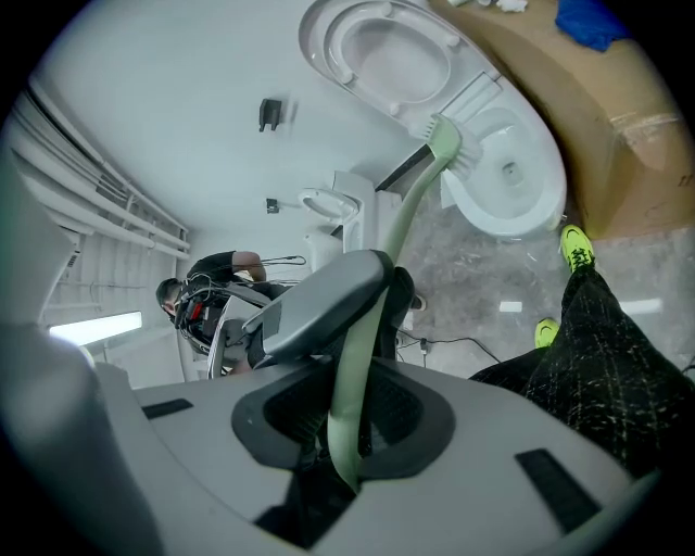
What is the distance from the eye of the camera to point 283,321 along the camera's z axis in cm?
8.9

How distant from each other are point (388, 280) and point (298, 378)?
0.07 metres

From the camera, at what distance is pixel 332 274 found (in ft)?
0.30

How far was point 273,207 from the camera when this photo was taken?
184.7 cm

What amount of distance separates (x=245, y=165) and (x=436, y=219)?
163.9 cm

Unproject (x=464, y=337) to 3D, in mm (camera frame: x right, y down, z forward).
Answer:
(710, 361, 820)

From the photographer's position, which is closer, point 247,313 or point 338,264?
point 338,264

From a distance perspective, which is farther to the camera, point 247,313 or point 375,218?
point 375,218

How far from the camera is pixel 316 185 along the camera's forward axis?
1546mm

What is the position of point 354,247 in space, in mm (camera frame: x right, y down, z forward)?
(75, -242, 1316)

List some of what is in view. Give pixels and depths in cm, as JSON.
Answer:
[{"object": "handle", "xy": [353, 369], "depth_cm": 9.1}]

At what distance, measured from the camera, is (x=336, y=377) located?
0.09 meters

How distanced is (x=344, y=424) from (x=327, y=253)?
2470 mm

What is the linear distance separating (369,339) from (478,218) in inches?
20.76

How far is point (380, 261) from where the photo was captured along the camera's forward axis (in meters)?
0.08

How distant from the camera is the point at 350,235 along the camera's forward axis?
139.8cm

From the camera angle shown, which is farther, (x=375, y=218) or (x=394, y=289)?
(x=375, y=218)

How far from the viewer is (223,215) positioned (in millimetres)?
2038
